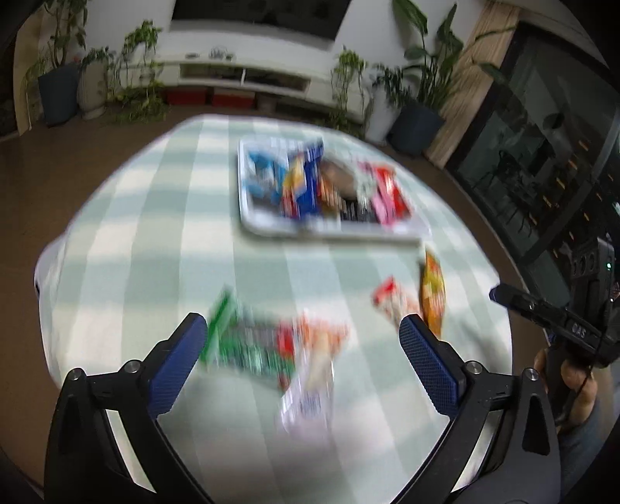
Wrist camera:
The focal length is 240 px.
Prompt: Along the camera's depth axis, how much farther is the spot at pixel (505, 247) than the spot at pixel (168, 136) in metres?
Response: 1.433 m

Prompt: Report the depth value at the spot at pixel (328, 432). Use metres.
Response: 0.147 m

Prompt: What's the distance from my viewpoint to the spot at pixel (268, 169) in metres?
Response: 0.270 m

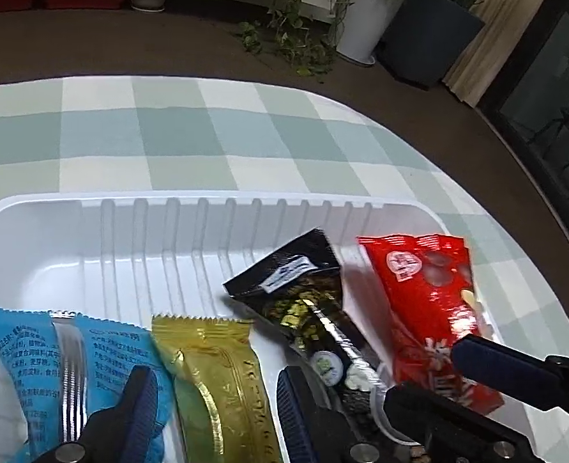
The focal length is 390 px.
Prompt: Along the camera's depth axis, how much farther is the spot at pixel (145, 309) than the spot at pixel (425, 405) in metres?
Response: 0.051 m

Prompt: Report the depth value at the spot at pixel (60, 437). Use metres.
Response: 0.086 m

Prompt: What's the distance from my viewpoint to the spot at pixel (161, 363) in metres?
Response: 0.138 m

